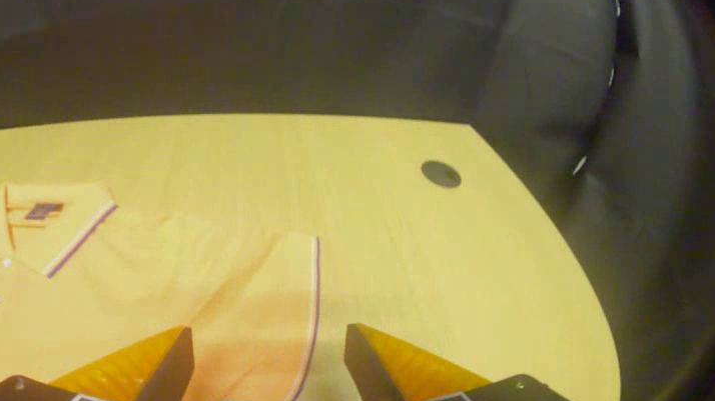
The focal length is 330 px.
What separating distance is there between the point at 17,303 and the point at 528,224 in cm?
53.0

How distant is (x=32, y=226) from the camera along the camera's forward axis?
19.0 centimetres

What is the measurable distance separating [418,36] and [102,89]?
499 millimetres

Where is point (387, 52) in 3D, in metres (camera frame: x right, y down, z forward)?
(0.059, -0.257, 0.452)

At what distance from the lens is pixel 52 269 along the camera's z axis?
16.6 cm

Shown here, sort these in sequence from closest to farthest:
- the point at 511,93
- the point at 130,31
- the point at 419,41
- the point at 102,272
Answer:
the point at 102,272, the point at 130,31, the point at 419,41, the point at 511,93

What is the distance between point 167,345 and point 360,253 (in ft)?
0.631

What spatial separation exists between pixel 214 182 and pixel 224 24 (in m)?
0.252

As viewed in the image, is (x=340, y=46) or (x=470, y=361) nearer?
(x=470, y=361)

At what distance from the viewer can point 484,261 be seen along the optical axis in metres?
0.299

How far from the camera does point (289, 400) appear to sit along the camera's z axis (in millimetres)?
161

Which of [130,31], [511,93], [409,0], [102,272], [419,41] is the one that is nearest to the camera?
[102,272]

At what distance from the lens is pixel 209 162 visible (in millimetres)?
343

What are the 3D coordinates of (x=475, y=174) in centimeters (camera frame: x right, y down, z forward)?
(17.2, -4.0, 44.0)

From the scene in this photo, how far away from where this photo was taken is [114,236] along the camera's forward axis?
0.724ft

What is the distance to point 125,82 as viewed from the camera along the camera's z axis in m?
0.346

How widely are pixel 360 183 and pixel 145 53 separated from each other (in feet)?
1.171

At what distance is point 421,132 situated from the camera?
51.6cm

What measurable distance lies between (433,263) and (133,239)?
0.885 feet

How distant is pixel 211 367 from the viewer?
0.539ft

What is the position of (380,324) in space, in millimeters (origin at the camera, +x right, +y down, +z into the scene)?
(21, 103, 223)

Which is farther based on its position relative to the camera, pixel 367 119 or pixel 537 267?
pixel 367 119
